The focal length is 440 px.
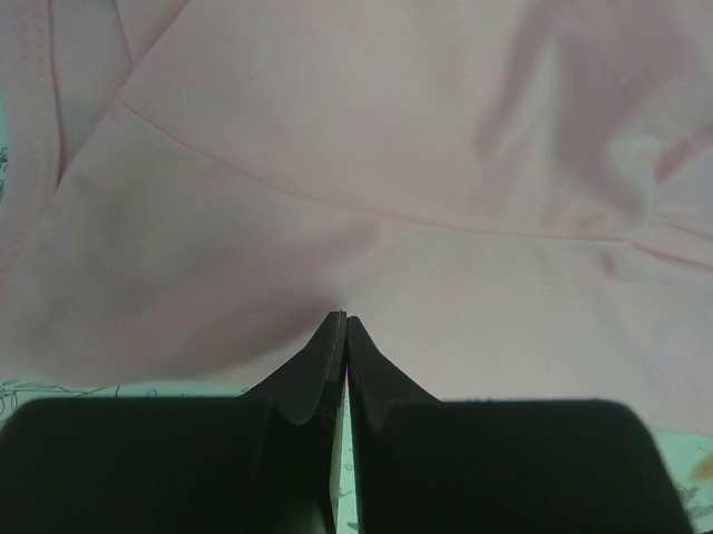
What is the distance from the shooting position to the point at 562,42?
0.137 m

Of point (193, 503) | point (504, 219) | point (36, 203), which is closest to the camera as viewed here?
point (193, 503)

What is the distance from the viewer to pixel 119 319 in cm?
15.5

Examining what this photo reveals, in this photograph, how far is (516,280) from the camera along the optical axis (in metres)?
0.182

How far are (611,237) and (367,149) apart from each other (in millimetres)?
113

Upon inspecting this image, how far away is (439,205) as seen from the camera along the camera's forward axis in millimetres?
159

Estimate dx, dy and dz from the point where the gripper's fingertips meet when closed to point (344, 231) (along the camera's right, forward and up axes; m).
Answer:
(0.000, 0.008, 0.032)

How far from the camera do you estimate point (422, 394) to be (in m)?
0.083

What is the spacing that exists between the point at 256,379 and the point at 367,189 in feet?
0.296

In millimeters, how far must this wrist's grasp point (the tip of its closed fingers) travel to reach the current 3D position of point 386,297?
31

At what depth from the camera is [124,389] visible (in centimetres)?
16.9

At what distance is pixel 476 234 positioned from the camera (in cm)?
16.8

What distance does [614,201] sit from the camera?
173 mm

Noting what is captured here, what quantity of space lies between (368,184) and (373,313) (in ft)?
0.176

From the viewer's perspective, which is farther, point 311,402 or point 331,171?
point 331,171

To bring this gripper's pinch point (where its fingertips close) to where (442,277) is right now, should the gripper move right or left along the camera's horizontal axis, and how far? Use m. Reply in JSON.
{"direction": "right", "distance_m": 0.039}

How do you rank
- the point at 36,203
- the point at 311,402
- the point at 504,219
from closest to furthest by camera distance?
the point at 311,402, the point at 36,203, the point at 504,219

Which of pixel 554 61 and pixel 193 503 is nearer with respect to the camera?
pixel 193 503

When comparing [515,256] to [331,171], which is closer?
[331,171]

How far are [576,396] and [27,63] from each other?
0.873ft

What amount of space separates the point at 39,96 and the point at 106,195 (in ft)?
0.101

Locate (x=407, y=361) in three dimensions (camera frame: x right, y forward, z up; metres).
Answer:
(0.026, 0.194, -0.040)

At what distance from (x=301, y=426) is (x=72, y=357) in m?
0.152

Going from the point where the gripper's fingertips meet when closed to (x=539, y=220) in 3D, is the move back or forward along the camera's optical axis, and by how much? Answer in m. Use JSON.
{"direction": "forward", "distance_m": 0.020}

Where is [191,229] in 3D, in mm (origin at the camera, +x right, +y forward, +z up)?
(-52, 145, 14)

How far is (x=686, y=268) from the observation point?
7.89 inches

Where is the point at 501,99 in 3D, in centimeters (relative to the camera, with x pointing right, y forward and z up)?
(5.1, 14.3, 5.6)
